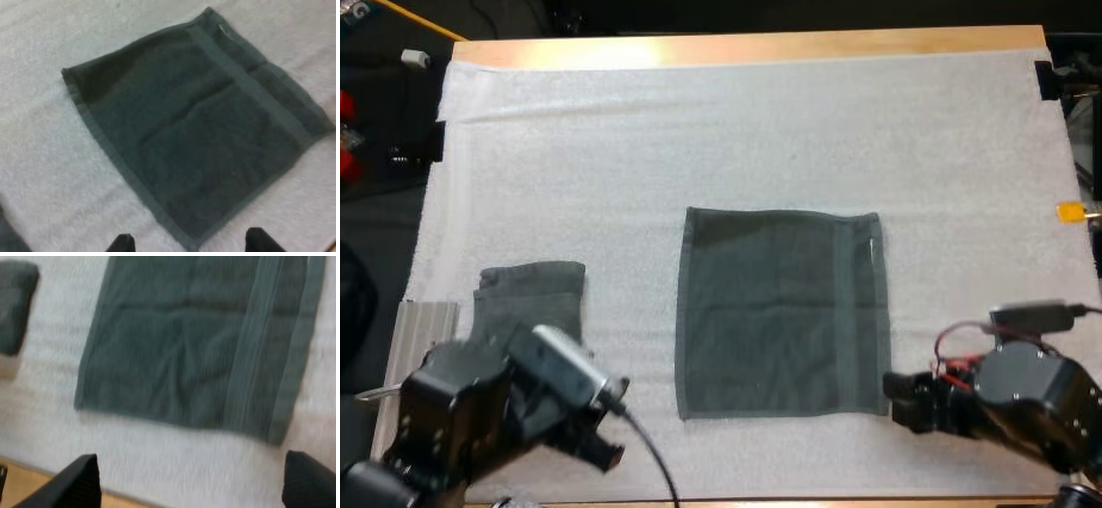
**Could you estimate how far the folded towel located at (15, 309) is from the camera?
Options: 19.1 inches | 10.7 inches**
19.1 inches

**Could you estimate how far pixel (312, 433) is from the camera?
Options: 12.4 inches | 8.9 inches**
12.4 inches

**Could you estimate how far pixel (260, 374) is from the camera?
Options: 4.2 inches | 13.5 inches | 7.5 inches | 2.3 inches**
13.5 inches

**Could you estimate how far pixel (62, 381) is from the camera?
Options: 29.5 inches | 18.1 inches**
18.1 inches

